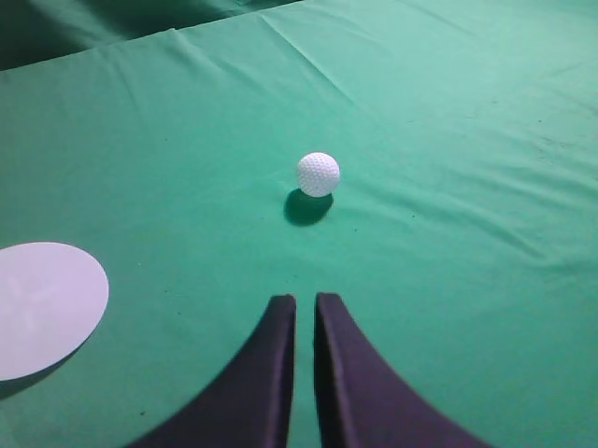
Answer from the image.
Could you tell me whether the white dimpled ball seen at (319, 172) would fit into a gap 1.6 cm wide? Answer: No
